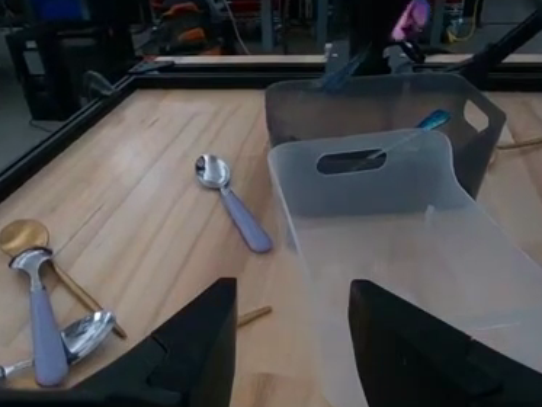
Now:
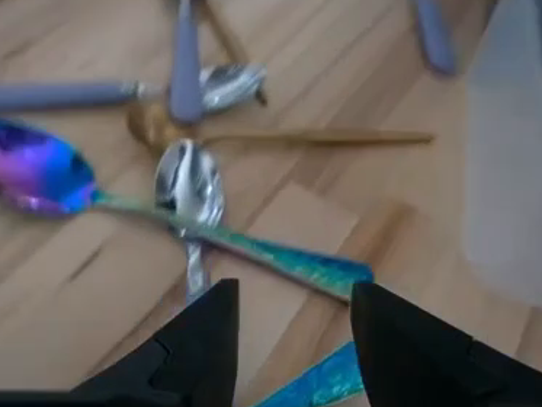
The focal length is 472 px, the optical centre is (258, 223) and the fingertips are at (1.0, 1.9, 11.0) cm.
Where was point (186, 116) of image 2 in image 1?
[52, 381]
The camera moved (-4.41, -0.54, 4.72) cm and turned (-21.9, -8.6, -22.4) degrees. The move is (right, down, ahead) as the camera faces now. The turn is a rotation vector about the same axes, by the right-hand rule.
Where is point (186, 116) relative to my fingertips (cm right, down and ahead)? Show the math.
Same point in image 1: (52, 381)
Lens distortion: small
Without the rotation = (52, 381) rotated by (21.9, 8.6, 22.4) degrees = (127, 126)
Disparity in x = 127 - 186 = -59 px
Pixels from centre = 127 - 258 = -131 px
Depth = (focal length · move right - pixels from centre · move ahead) / disparity = (472 · (-4.41) - (-131) · 4.72) / (-59) = (-2081.52 - (-618.32)) / (-59) = -1463.2 / (-59) = 24.8 cm
Right of the camera = (x - centre x) · depth / focal length = (186 - 258) · 24.8 / 472 = -3.8 cm
Down from the camera = (y - centre y) · depth / focal length = (116 - 223) · 24.8 / 472 = -5.6 cm
Offset = (right, down, depth) - fingertips = (-3.8, -5.6, 24.8) - (1.0, 1.9, 11.0) = (-4.8, -7.5, 13.8) cm
Between the fingers? no
